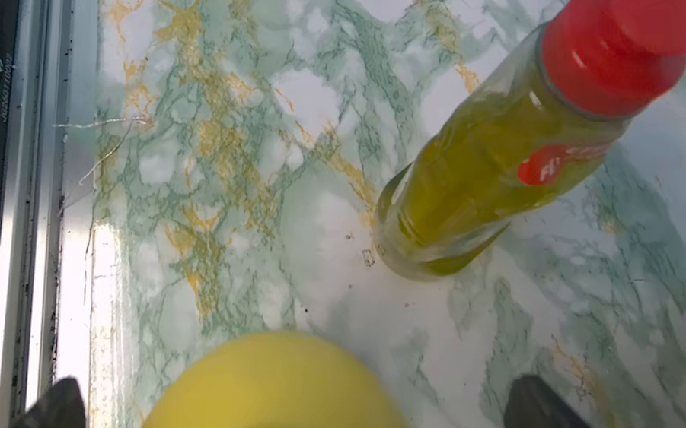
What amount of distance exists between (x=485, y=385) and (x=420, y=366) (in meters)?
0.03

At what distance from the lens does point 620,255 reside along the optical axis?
31.8 cm

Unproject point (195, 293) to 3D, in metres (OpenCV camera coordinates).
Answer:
(-0.082, 0.039, 0.284)

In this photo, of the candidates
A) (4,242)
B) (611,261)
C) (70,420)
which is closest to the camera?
(70,420)

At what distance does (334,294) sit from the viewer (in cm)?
29.4

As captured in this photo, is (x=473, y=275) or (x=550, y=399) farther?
(x=473, y=275)

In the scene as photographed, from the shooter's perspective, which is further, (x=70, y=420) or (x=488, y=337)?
(x=488, y=337)

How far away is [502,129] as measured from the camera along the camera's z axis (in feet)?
0.52

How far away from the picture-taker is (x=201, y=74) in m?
0.31

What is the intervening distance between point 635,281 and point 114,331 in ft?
0.94

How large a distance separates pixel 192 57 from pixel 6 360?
0.19 m

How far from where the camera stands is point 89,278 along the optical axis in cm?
27.8

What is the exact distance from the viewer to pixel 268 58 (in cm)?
31.5

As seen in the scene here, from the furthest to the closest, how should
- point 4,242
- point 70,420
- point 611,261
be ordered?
point 611,261 > point 4,242 > point 70,420

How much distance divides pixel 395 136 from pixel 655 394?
0.18 metres

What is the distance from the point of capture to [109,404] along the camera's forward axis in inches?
10.60

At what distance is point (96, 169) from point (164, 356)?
10.8 cm

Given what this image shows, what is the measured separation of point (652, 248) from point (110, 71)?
337 millimetres

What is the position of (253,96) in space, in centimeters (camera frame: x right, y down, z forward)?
(-5.6, -7.0, 30.9)

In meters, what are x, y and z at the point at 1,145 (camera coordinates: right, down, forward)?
(-0.205, -0.038, 0.283)

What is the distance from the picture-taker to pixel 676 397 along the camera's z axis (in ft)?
1.00

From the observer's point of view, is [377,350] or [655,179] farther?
[655,179]

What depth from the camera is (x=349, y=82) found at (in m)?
0.32
